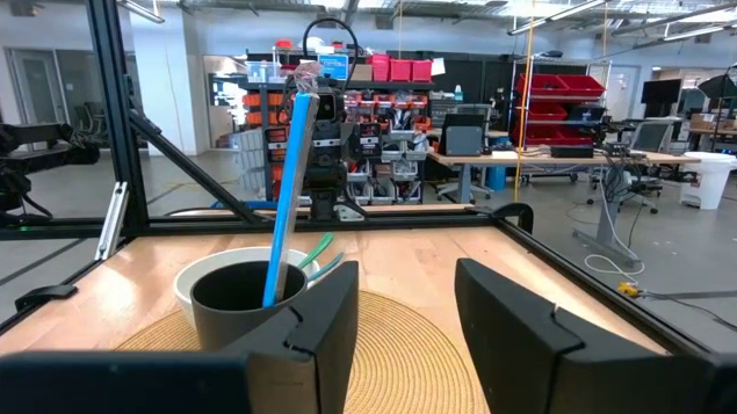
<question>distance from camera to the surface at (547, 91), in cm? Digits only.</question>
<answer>465.7</answer>
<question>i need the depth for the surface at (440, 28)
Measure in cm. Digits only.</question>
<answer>500.3</answer>
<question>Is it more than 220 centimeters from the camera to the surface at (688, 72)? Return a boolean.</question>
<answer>True</answer>
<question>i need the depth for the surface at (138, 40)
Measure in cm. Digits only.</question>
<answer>491.0</answer>
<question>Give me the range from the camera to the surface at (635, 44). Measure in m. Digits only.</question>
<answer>5.067</answer>
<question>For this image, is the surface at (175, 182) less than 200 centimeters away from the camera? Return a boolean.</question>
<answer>False</answer>
